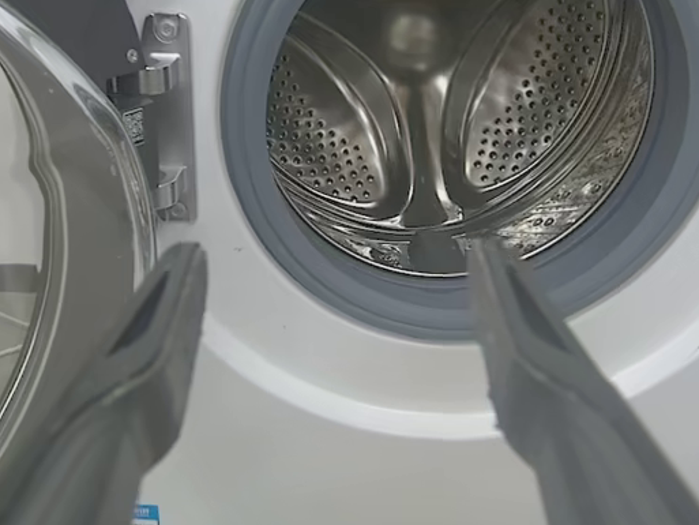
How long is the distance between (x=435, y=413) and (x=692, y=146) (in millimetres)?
282

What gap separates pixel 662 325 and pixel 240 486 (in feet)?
1.205

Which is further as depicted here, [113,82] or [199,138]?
[199,138]

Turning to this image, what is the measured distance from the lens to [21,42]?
0.792 feet

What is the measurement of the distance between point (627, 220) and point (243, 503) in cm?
39.2

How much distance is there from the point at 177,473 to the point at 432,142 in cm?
48.7

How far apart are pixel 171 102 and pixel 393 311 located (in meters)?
0.224

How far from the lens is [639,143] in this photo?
493 millimetres

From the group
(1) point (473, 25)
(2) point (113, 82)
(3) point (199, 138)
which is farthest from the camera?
(1) point (473, 25)

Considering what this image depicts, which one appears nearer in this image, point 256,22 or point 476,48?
point 256,22

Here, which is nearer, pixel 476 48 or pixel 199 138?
pixel 199 138

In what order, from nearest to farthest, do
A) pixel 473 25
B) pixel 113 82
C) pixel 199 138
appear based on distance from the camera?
pixel 113 82
pixel 199 138
pixel 473 25

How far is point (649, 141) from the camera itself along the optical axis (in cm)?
48.8

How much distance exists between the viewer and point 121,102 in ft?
1.263

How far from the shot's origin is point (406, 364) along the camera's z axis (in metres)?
0.537

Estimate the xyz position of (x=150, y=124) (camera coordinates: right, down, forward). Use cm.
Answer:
(-12.4, -8.6, 41.2)

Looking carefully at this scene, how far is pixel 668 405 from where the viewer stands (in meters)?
0.538

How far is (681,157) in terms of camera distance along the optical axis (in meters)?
0.460

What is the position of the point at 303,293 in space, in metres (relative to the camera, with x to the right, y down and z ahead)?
(-0.036, 0.023, 0.509)

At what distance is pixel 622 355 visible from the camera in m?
0.535

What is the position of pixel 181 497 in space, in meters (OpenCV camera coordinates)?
(-0.143, 0.199, 0.581)

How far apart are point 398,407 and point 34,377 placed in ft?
0.972

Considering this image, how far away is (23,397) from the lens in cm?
34.3
